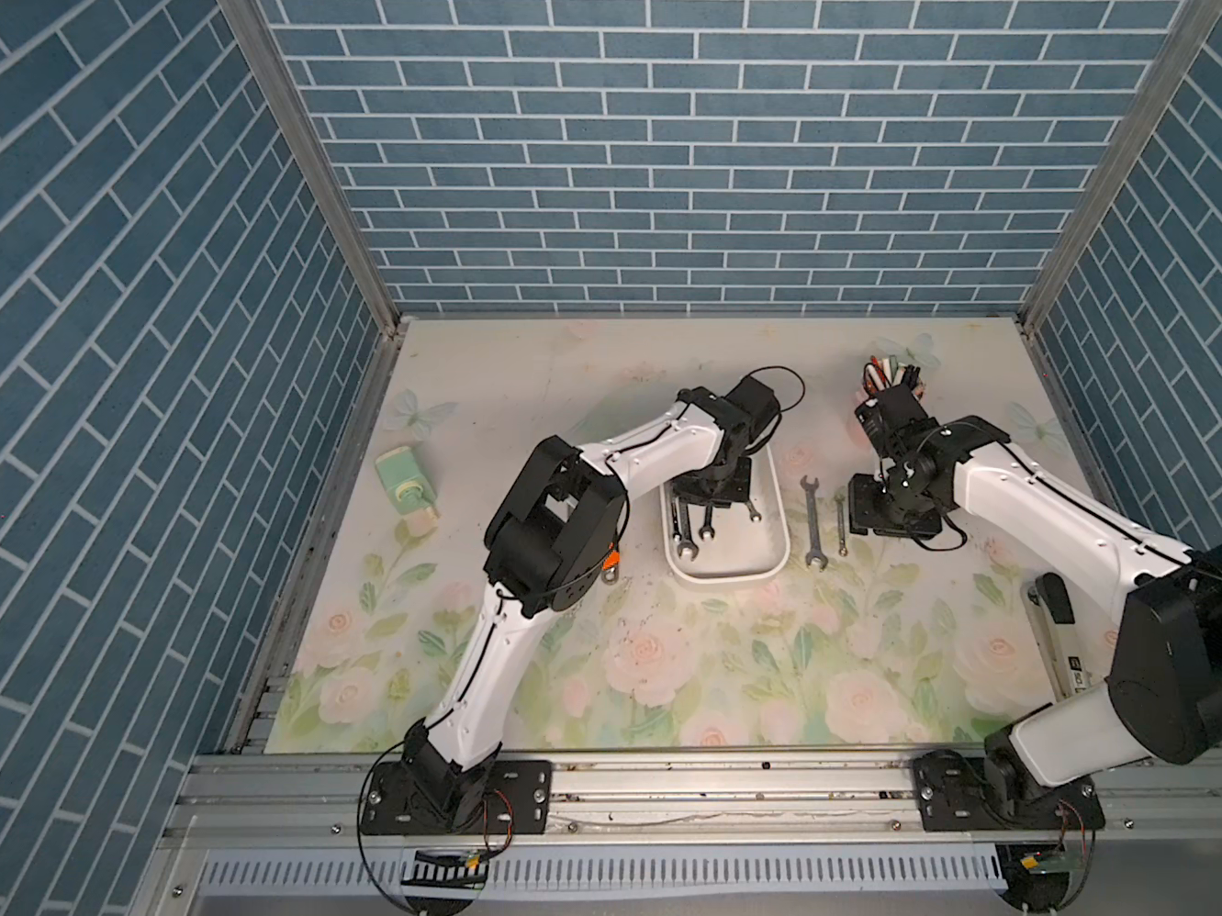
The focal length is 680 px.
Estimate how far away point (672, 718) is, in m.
0.808
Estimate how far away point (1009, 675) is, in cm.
84.5
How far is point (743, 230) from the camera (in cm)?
112.2
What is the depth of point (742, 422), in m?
0.757
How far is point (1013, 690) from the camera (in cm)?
83.7
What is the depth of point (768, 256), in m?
1.164
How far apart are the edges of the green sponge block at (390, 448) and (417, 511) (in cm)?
9.8
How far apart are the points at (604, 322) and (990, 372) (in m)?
0.684
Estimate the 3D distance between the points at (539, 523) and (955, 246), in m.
0.892
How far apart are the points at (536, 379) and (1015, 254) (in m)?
0.854
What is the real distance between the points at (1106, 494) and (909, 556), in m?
0.375
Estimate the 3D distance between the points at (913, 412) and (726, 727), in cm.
43.6
